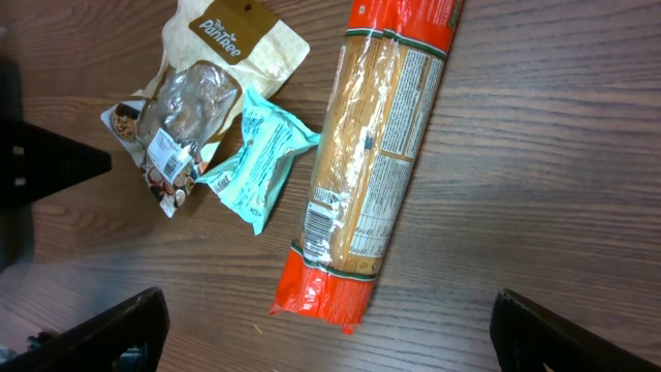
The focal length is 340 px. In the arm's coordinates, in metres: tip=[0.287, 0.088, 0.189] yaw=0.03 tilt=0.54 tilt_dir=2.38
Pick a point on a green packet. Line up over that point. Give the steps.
Green packet: pixel (246, 180)
Where the gripper would land: (422, 216)
Gap right in the image ≈ -0.156 m
Gap up in the image ≈ 0.027 m
Image right, in the arm's axes = (cos(yaw), sin(yaw)) = (cos(0.03), sin(0.03)) = (1.000, 0.030)
Image up, in the arm's axes = (-sin(yaw), cos(yaw)) = (-0.030, 1.000)
Move = gap right · image right + gap up · image up = -0.156 · (1.000, 0.030) + 0.027 · (-0.030, 1.000) = (-0.157, 0.022) m
New position = tip + move = (0.287, 0.088) + (-0.157, 0.022) = (0.130, 0.110) m
Length of the move = √((-0.157)² + 0.022²) = 0.159 m
Lined up to begin with (within 0.02 m)? 0.159 ≥ 0.02, so no
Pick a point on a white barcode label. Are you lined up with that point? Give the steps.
White barcode label: pixel (170, 158)
Where the gripper would land: (422, 216)
Gap right in the image ≈ -0.256 m
Gap up in the image ≈ 0.048 m
Image right, in the arm's axes = (cos(yaw), sin(yaw)) = (cos(0.03), sin(0.03)) = (1.000, 0.030)
Image up, in the arm's axes = (-sin(yaw), cos(yaw)) = (-0.030, 1.000)
Move = gap right · image right + gap up · image up = -0.256 · (1.000, 0.030) + 0.048 · (-0.030, 1.000) = (-0.257, 0.040) m
New position = tip + move = (0.287, 0.088) + (-0.257, 0.040) = (0.030, 0.128) m
Length of the move = √((-0.257)² + 0.040²) = 0.260 m
Lined up (within 0.02 m)? 0.260 ≥ 0.02, so no
